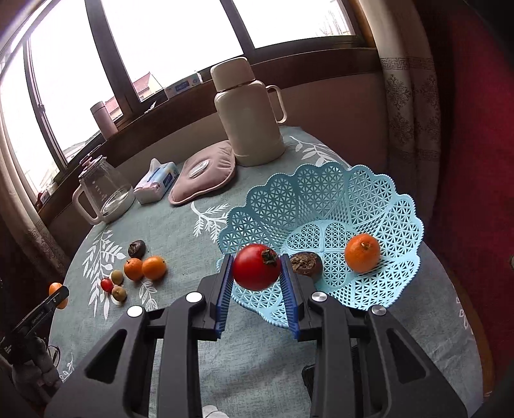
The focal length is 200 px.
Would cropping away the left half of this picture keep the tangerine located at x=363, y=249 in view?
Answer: Yes
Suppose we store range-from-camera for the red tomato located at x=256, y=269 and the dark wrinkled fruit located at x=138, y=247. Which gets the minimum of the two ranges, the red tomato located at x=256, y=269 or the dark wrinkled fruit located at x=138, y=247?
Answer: The red tomato
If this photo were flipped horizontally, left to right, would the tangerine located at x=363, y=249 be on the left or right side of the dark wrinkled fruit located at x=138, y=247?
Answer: Left
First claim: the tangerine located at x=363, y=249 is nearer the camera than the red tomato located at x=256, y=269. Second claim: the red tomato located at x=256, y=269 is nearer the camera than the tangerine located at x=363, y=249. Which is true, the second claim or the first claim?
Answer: The second claim
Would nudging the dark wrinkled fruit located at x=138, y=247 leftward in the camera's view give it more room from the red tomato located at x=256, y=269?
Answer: Yes
